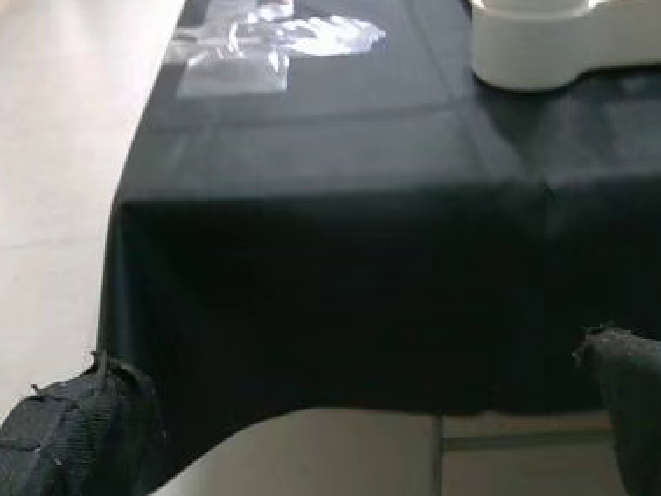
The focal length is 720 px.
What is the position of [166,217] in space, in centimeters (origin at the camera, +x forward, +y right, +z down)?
(26.1, -5.9, -1.1)

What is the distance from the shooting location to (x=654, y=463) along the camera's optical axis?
8.3 cm

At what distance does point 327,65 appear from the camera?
356mm

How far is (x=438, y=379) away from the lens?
0.28 m

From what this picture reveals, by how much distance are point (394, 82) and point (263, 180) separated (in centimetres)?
9.7

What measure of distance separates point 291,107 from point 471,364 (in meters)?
0.14

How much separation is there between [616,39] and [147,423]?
287 mm

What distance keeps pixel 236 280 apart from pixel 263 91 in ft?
0.37

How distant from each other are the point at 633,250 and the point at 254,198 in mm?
137

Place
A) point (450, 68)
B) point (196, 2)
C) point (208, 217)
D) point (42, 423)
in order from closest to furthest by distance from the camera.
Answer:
point (42, 423) → point (208, 217) → point (450, 68) → point (196, 2)

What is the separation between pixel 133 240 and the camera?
261 mm

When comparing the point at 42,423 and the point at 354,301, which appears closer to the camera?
the point at 42,423

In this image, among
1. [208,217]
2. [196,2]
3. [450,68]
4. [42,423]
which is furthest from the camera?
[196,2]

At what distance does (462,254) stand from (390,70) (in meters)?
0.12

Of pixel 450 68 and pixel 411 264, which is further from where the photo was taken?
pixel 450 68

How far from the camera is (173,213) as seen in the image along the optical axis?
26.1 cm

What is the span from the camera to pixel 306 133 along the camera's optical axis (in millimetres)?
300

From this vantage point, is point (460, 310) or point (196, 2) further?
point (196, 2)

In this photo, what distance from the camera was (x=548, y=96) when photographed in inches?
12.23

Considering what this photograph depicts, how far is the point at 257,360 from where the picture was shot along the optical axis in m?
0.28

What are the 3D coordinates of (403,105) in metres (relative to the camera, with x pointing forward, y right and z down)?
(0.314, 0.032, -0.061)

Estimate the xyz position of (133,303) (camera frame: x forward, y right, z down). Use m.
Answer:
(0.261, -0.072, 0.021)

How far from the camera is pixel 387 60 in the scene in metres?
0.35
